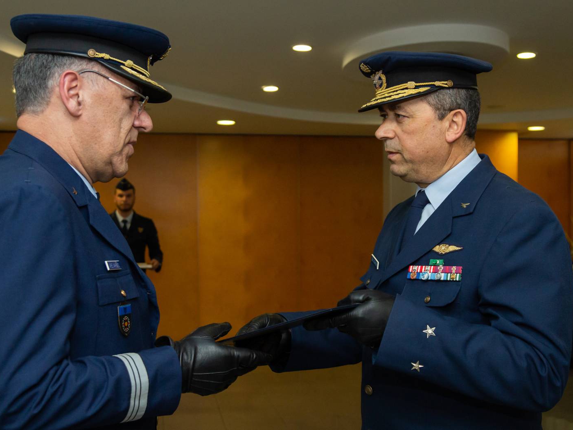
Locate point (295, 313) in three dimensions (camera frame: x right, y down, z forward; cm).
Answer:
(3, 31, 189)

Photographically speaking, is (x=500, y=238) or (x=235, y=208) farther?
(x=235, y=208)

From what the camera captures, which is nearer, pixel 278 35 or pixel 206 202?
pixel 278 35

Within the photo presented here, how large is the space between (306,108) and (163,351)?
588cm

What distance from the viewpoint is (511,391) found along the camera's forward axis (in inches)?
52.1

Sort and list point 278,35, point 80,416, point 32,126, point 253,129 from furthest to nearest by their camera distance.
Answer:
1. point 253,129
2. point 278,35
3. point 32,126
4. point 80,416

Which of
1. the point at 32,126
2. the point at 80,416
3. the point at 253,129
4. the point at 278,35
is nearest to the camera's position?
the point at 80,416

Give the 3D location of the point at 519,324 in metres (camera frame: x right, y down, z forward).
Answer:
(0.52, 0.25, 1.35)

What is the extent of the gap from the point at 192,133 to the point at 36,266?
7064 mm

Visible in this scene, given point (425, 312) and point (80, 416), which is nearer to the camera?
point (80, 416)

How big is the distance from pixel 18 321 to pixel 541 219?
115 cm

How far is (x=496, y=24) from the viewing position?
159 inches

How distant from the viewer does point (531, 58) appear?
15.7 feet

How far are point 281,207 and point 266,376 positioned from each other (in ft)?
9.26

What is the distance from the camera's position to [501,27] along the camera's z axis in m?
4.09

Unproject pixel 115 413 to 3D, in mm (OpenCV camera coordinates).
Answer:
(-318, 369, 1084)

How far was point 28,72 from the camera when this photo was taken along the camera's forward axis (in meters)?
1.24

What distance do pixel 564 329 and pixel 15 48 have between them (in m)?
3.71

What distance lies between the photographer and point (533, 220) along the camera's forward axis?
55.5 inches

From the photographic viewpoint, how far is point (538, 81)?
565 centimetres

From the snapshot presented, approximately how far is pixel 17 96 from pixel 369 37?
11.0 feet

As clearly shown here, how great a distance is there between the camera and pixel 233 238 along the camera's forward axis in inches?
317

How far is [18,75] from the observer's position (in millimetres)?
1261
